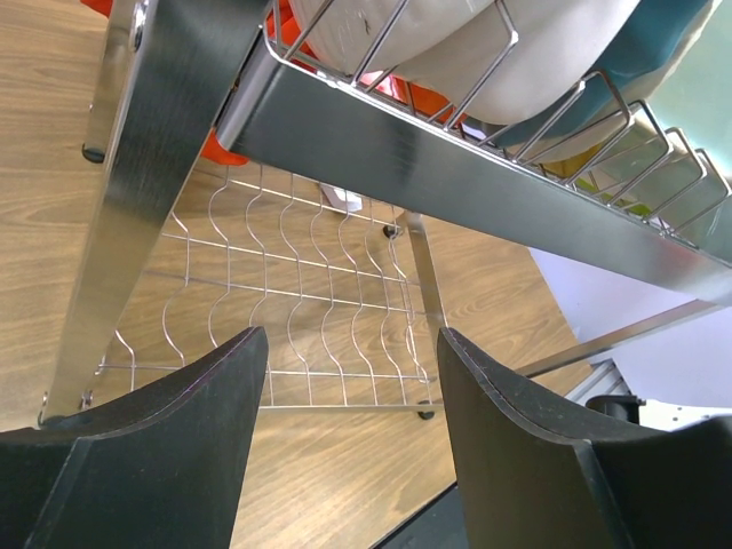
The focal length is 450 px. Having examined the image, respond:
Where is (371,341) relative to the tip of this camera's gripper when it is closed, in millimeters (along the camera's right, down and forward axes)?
(9, 57, 405)

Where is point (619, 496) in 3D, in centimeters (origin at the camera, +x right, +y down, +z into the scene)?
(2.7, 2.3, 4.7)

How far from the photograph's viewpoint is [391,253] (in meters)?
0.646

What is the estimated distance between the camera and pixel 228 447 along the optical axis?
110mm

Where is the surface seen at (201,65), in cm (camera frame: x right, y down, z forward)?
(-3.5, -4.5, 9.4)

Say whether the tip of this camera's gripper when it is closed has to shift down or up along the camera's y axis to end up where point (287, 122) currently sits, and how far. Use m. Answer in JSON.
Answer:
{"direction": "up", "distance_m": 0.055}

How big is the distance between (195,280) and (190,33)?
1.302 feet

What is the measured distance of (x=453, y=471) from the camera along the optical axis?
1.792ft

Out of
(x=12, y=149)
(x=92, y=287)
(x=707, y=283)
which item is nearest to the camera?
(x=92, y=287)

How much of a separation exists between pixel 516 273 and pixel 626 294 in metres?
0.206

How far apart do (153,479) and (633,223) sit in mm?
179

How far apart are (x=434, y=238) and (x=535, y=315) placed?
0.822 feet

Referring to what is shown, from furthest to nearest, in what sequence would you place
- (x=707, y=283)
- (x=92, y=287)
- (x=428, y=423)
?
(x=428, y=423) > (x=707, y=283) > (x=92, y=287)

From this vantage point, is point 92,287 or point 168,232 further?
point 168,232

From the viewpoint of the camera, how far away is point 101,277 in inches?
6.34

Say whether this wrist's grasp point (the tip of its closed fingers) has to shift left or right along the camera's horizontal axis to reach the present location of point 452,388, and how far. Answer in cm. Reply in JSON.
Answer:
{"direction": "right", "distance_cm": 2.9}

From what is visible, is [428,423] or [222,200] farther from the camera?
[428,423]

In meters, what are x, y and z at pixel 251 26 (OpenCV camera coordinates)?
(-0.024, -0.050, 0.088)

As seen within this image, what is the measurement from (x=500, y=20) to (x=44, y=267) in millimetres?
415

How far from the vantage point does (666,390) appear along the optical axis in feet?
2.671

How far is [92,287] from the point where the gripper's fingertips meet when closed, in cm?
10.0

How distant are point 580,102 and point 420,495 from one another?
18.31 inches

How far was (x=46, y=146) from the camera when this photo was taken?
42.4 centimetres

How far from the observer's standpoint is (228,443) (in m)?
0.110

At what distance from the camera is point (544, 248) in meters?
0.177

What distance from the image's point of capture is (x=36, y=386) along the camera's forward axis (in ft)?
1.122
